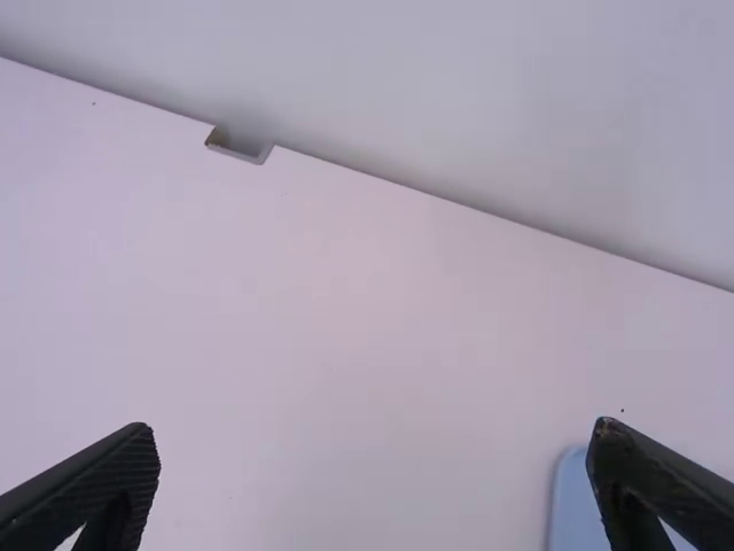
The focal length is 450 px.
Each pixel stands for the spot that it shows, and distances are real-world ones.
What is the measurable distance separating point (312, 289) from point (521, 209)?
23.5cm

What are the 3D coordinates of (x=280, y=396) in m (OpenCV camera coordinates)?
(-0.067, 0.088, 0.342)

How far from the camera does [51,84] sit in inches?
18.16

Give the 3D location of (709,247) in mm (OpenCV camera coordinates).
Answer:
(331, -33, 433)

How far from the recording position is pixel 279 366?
13.90 inches

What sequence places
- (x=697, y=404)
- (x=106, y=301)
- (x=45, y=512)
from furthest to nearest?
1. (x=697, y=404)
2. (x=106, y=301)
3. (x=45, y=512)

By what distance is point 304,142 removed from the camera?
0.480 meters

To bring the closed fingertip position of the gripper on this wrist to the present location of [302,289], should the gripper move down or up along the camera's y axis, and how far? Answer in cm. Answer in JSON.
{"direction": "up", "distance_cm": 2.7}

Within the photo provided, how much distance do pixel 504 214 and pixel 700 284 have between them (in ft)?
0.680

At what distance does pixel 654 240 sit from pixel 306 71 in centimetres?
37.5

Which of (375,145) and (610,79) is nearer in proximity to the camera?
(610,79)

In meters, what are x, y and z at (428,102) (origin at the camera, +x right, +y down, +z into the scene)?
(0.053, -0.157, 0.395)

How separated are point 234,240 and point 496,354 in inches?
9.82

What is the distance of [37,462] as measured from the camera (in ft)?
0.984

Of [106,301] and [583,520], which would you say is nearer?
[583,520]

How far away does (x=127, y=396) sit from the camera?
327 mm

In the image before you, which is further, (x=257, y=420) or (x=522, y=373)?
(x=522, y=373)

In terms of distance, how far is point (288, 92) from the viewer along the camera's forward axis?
431 mm

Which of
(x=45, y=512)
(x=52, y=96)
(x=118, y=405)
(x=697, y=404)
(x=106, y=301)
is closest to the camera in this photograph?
(x=45, y=512)

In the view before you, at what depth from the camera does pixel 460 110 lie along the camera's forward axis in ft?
1.286

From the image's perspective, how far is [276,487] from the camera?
312mm

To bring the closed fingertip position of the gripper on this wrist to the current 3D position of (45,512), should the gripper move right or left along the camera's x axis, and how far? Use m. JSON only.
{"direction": "left", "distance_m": 0.047}

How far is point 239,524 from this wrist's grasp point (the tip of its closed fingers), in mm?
256

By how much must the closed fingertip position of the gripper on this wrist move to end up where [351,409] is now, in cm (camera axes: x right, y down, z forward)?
(-1.4, 6.3, 25.0)

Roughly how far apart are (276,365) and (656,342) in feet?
1.123

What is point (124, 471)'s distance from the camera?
8.3 centimetres

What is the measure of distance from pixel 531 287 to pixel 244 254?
26.5 cm
